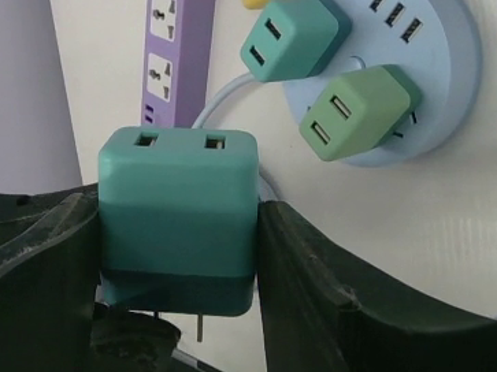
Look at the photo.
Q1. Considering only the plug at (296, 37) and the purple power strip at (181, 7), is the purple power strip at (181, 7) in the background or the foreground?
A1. The background

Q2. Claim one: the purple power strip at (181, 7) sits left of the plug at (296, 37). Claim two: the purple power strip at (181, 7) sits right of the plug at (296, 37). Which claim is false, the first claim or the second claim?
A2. The second claim

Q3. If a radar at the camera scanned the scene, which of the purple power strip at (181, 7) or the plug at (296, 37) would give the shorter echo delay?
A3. The plug

